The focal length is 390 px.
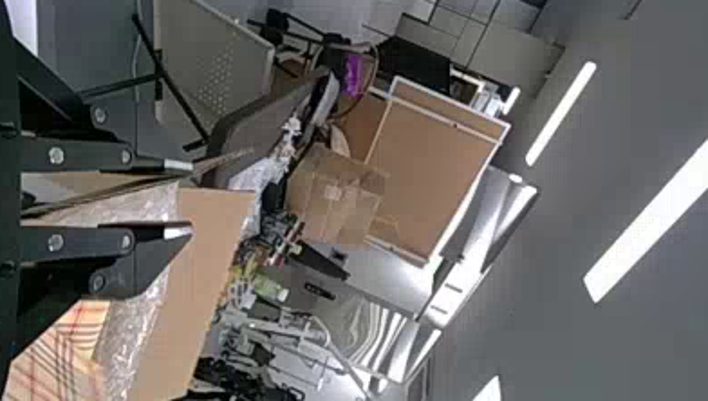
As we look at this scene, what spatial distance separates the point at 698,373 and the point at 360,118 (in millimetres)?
2256

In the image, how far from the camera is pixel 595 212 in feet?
9.614

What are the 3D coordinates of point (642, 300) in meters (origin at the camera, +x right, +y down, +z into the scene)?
(1.502, 0.524, 2.041)

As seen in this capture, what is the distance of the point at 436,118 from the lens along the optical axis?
9.177 ft

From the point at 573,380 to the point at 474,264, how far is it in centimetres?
195.1

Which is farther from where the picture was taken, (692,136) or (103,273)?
(692,136)

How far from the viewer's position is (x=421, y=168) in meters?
2.972

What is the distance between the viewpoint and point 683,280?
1824mm

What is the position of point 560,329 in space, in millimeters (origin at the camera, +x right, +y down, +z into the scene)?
(1445, 905, 2738)

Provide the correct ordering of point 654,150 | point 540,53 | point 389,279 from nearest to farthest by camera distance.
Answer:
1. point 654,150
2. point 389,279
3. point 540,53

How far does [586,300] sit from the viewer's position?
2.551m

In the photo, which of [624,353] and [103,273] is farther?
[624,353]

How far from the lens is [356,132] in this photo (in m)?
2.881

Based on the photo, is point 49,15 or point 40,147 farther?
point 49,15

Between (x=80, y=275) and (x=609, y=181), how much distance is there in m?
3.424

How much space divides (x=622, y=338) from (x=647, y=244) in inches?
20.60

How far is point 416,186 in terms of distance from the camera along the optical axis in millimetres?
3041

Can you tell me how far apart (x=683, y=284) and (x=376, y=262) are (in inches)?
130.06

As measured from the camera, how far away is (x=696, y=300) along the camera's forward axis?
68.01 inches

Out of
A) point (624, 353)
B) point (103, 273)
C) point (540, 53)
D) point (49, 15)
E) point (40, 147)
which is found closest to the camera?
point (40, 147)

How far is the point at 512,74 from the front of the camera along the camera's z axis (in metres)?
6.121

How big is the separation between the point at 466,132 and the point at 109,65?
86.42 inches

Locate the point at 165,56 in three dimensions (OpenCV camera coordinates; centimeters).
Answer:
(-73.1, -55.7, 149.2)
